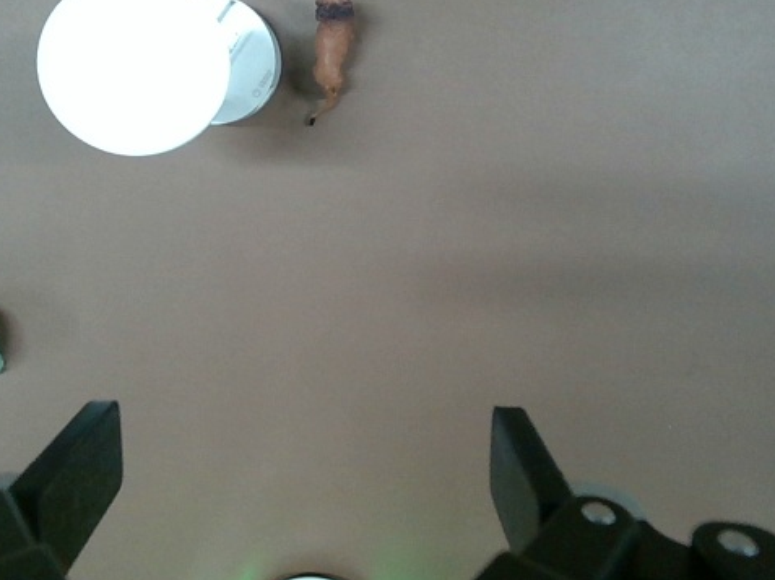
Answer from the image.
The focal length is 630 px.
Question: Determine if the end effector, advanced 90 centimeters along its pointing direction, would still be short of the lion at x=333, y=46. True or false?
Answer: false

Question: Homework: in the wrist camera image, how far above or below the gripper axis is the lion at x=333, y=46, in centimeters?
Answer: 16.5 centimeters up

